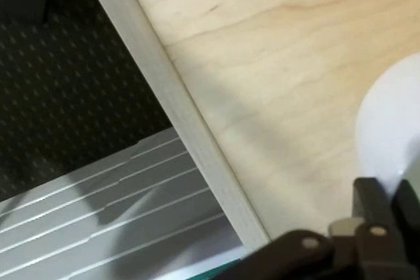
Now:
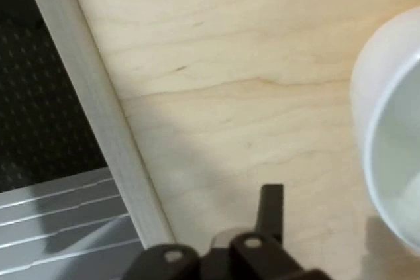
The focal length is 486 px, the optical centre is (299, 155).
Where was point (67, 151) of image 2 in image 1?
[92, 139]
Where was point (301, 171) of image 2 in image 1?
[335, 85]
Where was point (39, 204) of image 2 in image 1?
[79, 188]
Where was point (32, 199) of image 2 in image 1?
[72, 185]
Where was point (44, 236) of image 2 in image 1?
[93, 213]
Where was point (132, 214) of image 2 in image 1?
[190, 150]
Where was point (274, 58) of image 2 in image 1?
out of view
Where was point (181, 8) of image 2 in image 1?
out of view
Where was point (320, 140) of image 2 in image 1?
[347, 54]
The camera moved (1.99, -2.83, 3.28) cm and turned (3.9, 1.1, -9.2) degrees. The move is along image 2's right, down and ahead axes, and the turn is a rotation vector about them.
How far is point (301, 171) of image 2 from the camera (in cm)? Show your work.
Same point in image 1: (335, 85)
Lens distortion: small
Without the rotation = (335, 85) rotated by (-3.9, -1.1, 9.2) degrees = (333, 124)
Disparity in y = 124 − 171 = -47 px
Pixels from centre = 124 − 155 = -31 px
Depth = (focal length × move down − pixels from centre × move ahead) / disparity = (486 × (-2.83) − (-31) × 3.28) / (-47) = (-1375.38 − (-101.68)) / (-47) = -1273.7 / (-47) = 27.1 cm
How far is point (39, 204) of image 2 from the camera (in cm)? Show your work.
Same point in image 1: (79, 188)
Lens distortion: small
Without the rotation = (79, 188) rotated by (-3.9, -1.1, 9.2) degrees = (62, 185)
Disparity in x = 62 − 39 = 23 px
Pixels from centre = 62 − 299 = -237 px
Depth = (focal length × move right − pixels from centre × move ahead) / disparity = (486 × 1.99 − (-237) × 3.28) / 23 = (967.14 − (-777.36)) / 23 = 1744.5 / 23 = 75.8 cm
